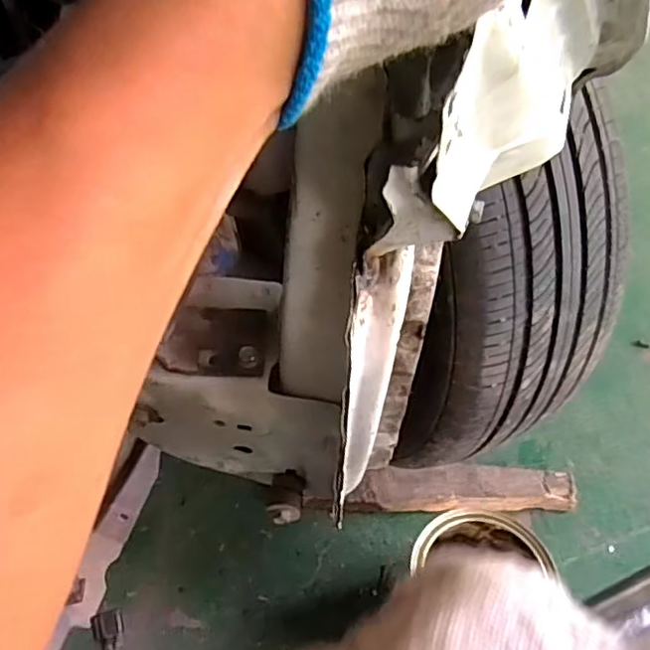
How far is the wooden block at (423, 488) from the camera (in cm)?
89.6
